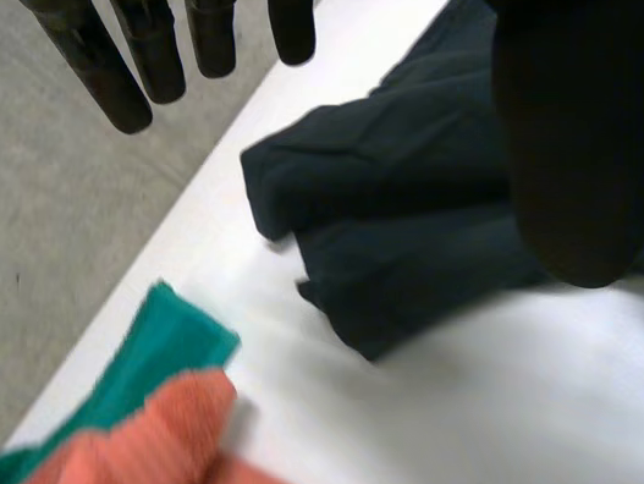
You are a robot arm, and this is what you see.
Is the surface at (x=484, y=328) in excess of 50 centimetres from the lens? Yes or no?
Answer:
No.
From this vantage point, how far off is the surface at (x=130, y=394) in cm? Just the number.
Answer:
36.4
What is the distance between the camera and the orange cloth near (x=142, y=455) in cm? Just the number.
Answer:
24.0
